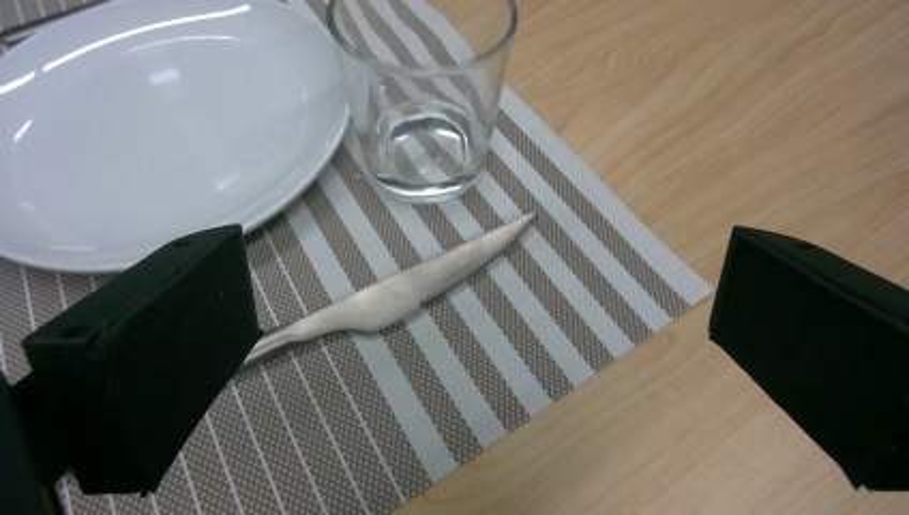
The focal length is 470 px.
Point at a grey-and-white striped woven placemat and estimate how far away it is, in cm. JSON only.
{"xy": [504, 355], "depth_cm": 19.7}
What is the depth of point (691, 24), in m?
0.321
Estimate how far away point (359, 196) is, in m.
0.237
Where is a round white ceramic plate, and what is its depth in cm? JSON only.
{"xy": [138, 119], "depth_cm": 25.7}
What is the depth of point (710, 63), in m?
0.300
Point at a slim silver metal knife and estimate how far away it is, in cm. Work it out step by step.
Pixel: (397, 288)
Edges: (385, 280), (402, 319)
Span in the image = √((402 − 385)² + (319 − 280)²) = 43 px
True span ≈ 1.9 cm
Depth = focal length × true span / span in the image = 470 × 1.9 / 43 = 20.8 cm
